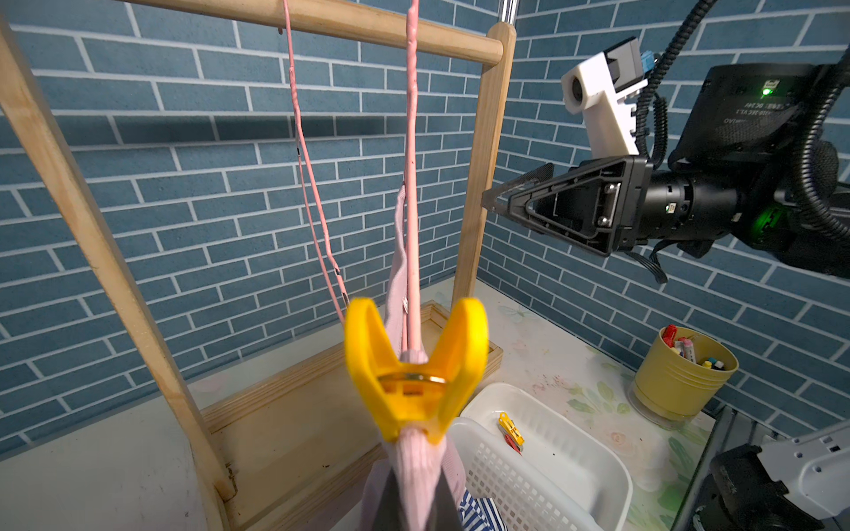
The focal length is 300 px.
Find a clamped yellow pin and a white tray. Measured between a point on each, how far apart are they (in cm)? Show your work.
Clamped yellow pin: at (446, 384), depth ≈ 7.6 cm
White tray: at (571, 458), depth ≈ 51.5 cm
Gap across the image ≈ 36.8 cm
Depth gap = 51.5 - 7.6 = 43.9 cm
Total distance = √(gap across the image² + depth gap²) = √(36.8² + 43.9²) = 57.3 cm
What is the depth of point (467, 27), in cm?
69.8
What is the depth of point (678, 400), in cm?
55.6
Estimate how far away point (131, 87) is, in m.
0.416
